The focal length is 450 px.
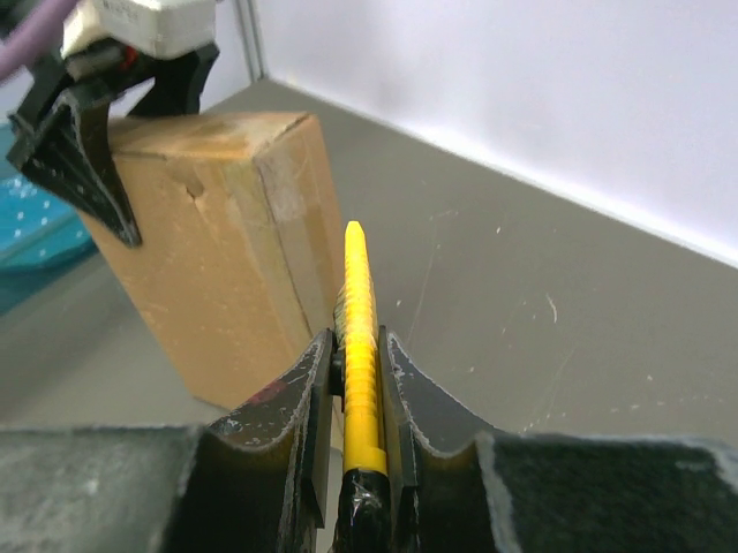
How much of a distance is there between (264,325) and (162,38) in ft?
0.590

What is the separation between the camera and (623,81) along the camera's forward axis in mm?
554

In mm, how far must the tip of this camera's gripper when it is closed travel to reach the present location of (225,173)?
133

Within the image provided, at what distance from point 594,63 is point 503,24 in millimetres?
130

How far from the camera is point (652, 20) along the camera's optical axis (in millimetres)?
501

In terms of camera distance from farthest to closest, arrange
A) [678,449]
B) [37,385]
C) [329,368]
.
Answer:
[37,385]
[329,368]
[678,449]

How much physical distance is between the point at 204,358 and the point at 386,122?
560 mm

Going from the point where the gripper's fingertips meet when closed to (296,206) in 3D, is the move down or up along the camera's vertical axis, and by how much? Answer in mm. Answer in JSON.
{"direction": "up", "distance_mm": 63}

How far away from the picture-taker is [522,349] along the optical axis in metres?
0.493

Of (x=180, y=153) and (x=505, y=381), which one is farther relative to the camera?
(x=505, y=381)

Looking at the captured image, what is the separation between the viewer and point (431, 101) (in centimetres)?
73.6

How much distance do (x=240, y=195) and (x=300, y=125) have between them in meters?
0.052

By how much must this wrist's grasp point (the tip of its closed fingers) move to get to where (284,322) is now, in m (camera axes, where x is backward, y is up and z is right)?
(-0.154, -0.008, -0.053)

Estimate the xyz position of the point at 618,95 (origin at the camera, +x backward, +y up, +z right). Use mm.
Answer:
(-567, 235, 317)

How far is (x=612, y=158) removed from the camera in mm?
619

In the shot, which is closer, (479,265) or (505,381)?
(505,381)

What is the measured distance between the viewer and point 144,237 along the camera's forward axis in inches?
11.98

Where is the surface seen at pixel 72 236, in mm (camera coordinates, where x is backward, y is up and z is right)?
(-529, 52, -351)

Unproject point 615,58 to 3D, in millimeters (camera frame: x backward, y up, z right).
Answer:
(-544, 271, 300)

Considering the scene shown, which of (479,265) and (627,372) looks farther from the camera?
(479,265)

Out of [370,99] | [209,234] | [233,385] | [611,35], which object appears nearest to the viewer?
[209,234]

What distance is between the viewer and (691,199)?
23.22 inches

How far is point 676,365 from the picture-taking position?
0.483 meters

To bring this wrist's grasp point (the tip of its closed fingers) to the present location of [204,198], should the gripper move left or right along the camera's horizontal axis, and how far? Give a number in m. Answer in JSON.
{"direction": "left", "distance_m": 0.088}

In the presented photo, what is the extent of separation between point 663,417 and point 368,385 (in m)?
0.457

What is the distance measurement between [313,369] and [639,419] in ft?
1.465

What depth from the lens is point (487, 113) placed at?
0.691 metres
